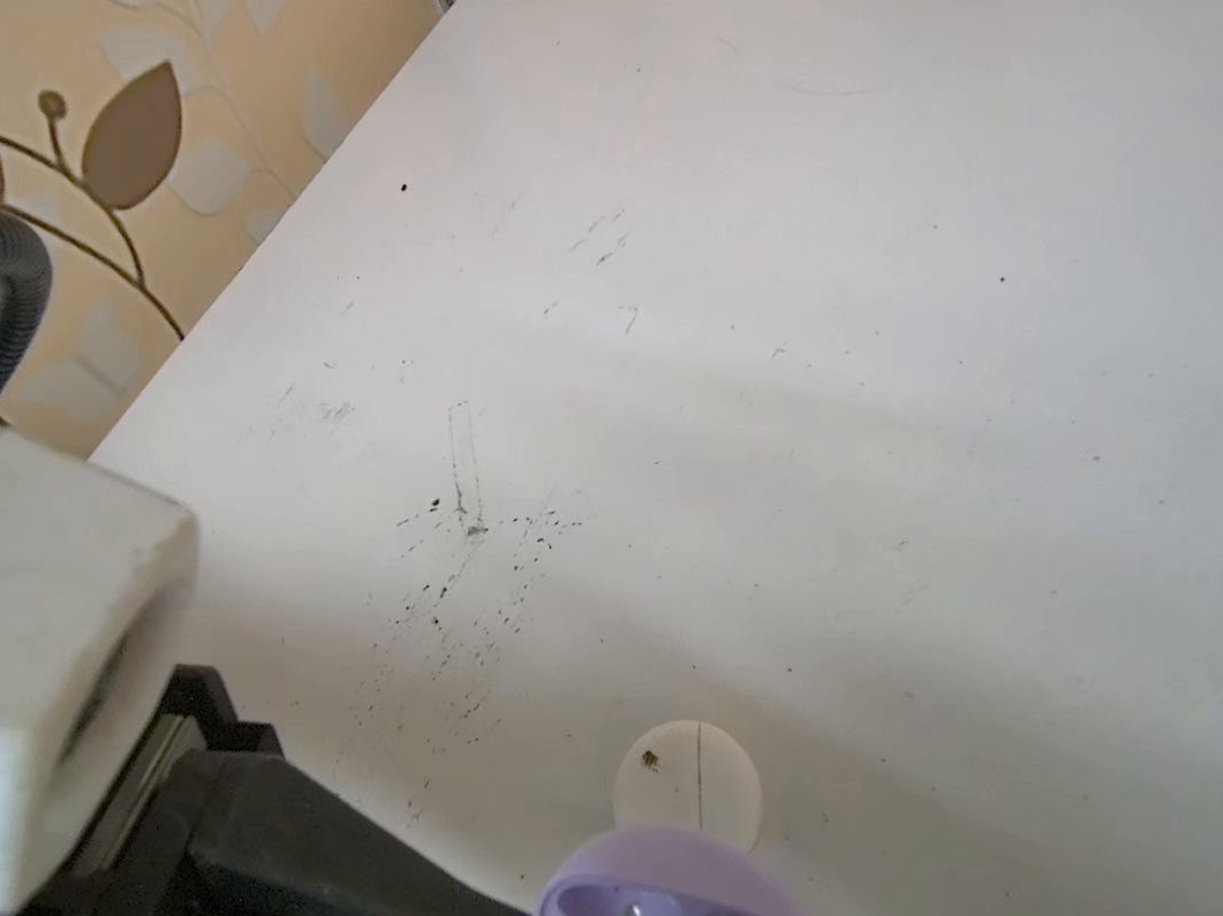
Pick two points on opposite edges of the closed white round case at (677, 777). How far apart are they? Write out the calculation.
Real span ≈ 4.7 cm
Endpoints: (619, 767), (763, 794)
Apparent span = sqrt((763 - 619)^2 + (794 - 767)^2) = 147 px
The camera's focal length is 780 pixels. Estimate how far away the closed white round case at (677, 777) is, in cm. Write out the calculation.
Depth = focal length * real span / apparent span = 780 * 4.7 / 147 = 24.9 cm
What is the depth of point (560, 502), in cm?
36.0
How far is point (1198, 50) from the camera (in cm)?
34.3
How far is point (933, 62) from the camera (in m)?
0.406
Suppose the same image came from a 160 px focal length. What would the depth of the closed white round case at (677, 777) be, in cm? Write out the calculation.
Depth = focal length * real span / apparent span = 160 * 4.7 / 147 = 5.1 cm
